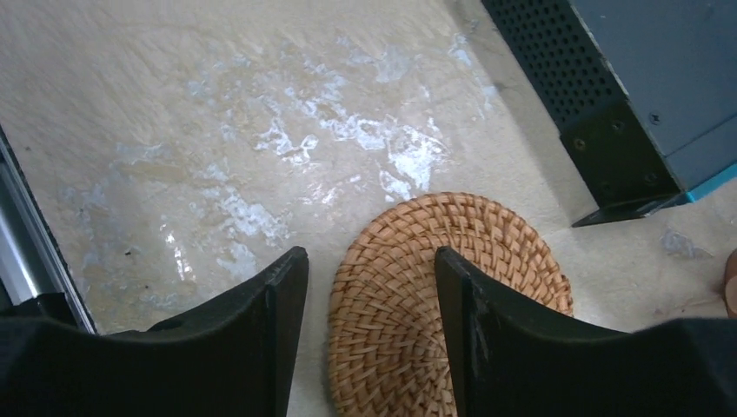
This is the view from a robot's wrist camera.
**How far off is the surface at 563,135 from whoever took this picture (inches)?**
It's about 7.0 in away.

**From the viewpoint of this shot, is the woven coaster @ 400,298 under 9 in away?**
yes

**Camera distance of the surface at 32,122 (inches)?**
About 6.2 in.

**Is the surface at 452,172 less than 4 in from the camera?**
no

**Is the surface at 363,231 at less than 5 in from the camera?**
no

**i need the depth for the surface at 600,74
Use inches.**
Around 5.7 in.

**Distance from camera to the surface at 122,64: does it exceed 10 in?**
no

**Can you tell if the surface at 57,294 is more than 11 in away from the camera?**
no

